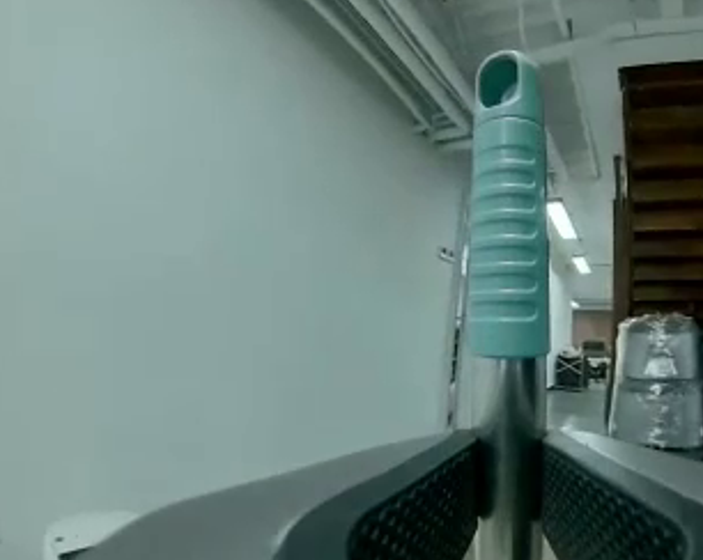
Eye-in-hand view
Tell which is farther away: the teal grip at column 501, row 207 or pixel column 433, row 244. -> pixel column 433, row 244
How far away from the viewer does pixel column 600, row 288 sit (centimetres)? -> 417.5 centimetres
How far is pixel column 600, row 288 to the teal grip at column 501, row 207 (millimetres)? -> 5423 millimetres
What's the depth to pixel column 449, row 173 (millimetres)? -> 2521 millimetres
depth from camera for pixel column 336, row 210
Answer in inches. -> 68.8 inches
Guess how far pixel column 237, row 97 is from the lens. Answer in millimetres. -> 1339 millimetres
